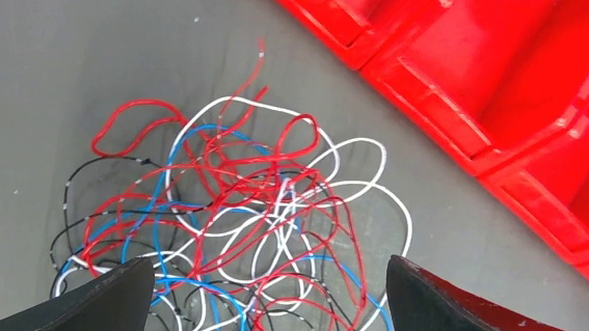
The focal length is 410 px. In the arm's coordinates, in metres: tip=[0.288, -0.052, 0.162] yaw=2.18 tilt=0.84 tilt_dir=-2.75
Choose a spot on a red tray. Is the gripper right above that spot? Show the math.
Red tray: at (479, 48)
Going straight down, the gripper lands at: (219, 230)
Gap right in the image ≈ 0.205 m
Gap up in the image ≈ 0.142 m
Image right, in the arm's axes = (cos(yaw), sin(yaw)) = (cos(2.18), sin(2.18)) = (-0.572, 0.820)
Image up, in the arm's axes = (-sin(yaw), cos(yaw)) = (-0.820, -0.572)
Move = gap right × image right + gap up × image up = 0.205 × (-0.572, 0.820) + 0.142 × (-0.820, -0.572) = (-0.234, 0.087) m
Goal = tip + move = (0.288, -0.052) + (-0.234, 0.087) = (0.054, 0.035) m
Length of the move = √((-0.234)² + 0.087²) = 0.250 m
Lined up (within 0.02 m)? 0.250 ≥ 0.02, so no
